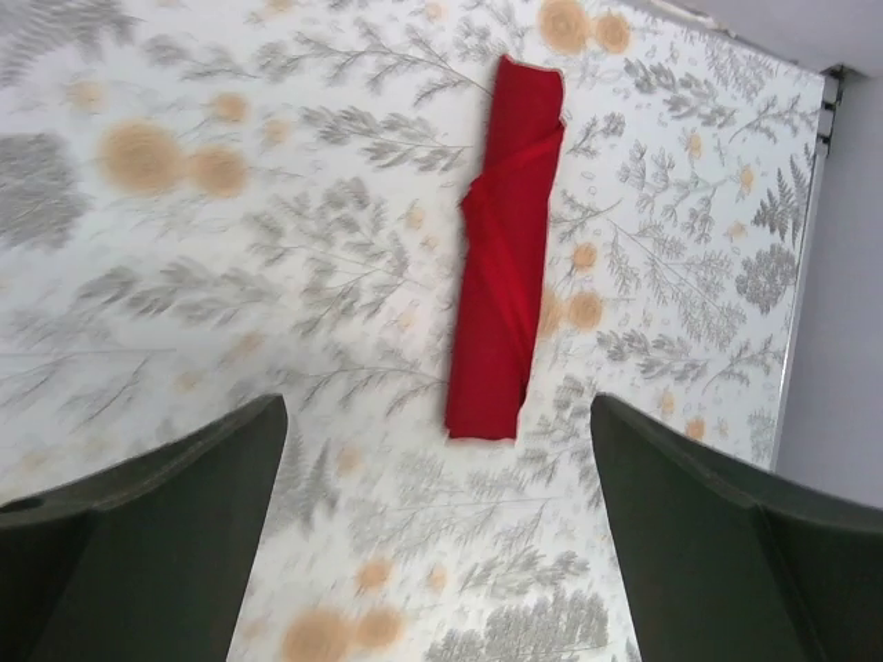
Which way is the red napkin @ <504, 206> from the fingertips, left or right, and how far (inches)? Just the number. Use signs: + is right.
+1.6
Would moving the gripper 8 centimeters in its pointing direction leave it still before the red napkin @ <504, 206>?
Yes
